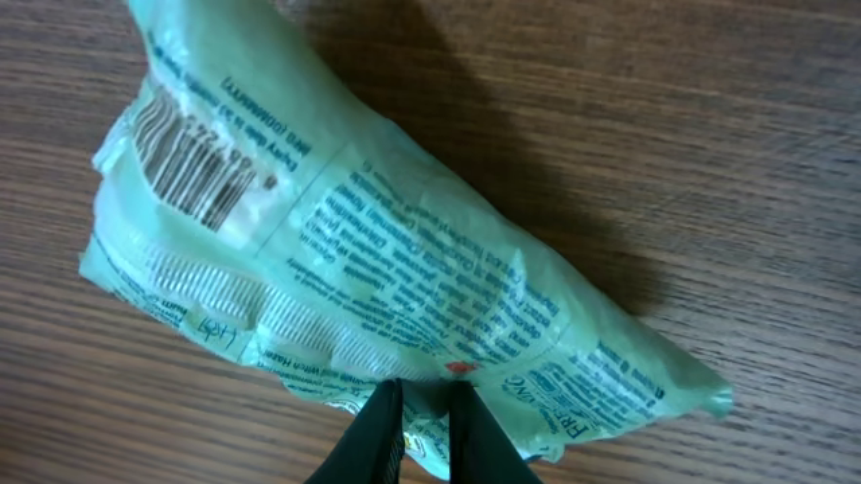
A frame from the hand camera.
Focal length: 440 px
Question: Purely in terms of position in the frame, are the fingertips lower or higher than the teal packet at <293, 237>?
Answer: Lower.

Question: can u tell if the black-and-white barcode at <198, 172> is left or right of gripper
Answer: Left.

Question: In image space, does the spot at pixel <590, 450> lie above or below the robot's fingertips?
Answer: Below.

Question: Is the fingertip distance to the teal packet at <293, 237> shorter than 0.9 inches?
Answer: No.

